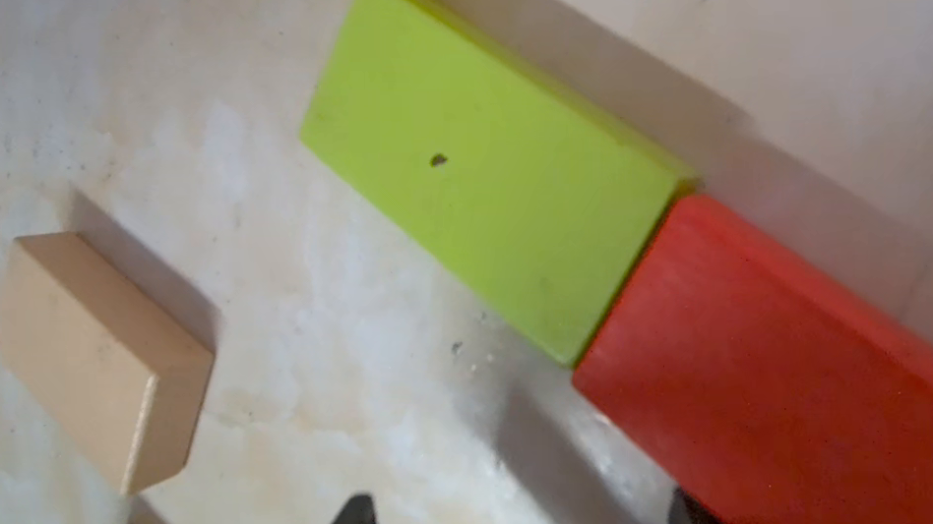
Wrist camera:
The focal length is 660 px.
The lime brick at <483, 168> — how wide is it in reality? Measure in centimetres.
3.1

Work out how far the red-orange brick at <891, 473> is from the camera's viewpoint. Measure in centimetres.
7.3

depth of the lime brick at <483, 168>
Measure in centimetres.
9.7

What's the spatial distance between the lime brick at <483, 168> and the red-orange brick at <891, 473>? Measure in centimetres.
6.1

